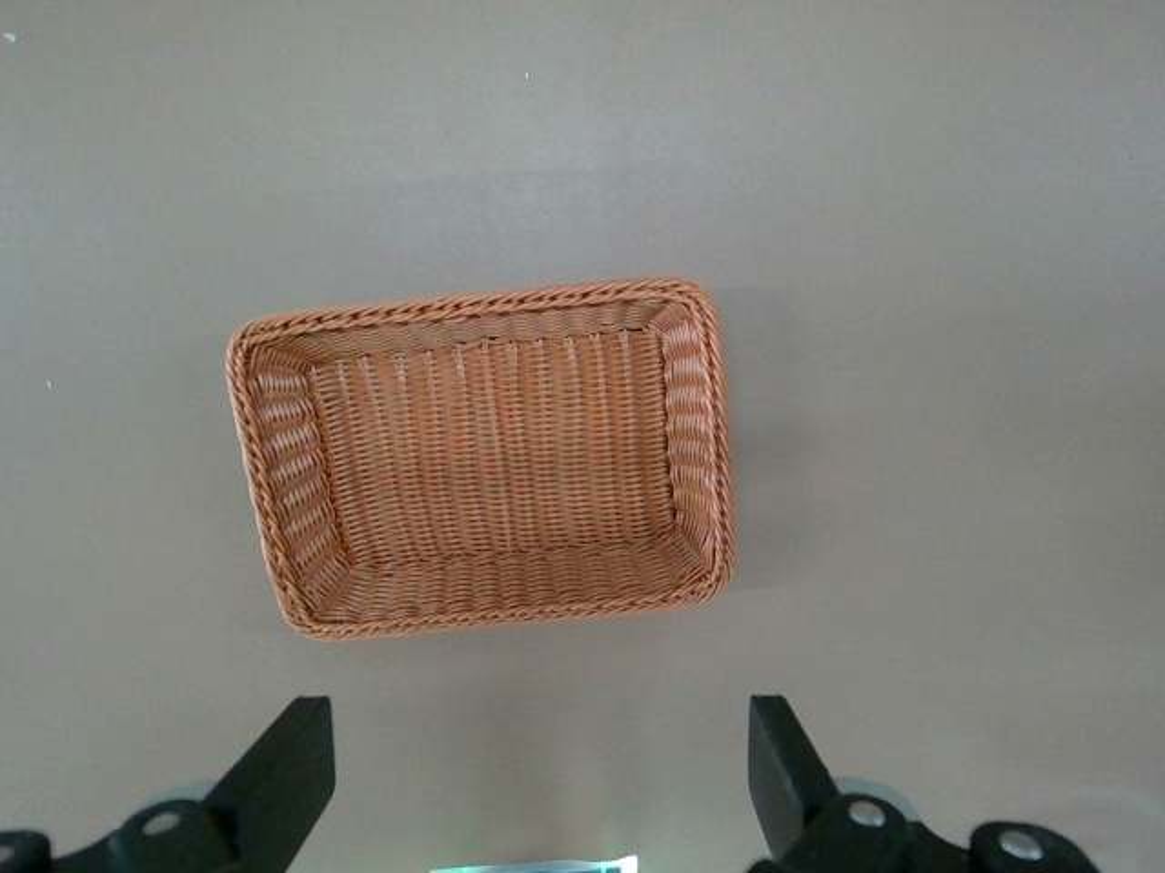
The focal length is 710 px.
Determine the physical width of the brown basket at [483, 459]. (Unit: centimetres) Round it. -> Looks like 24 centimetres.
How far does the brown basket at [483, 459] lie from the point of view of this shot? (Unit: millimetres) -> 563 millimetres or so.
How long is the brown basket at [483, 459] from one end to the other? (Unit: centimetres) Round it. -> 34 centimetres.
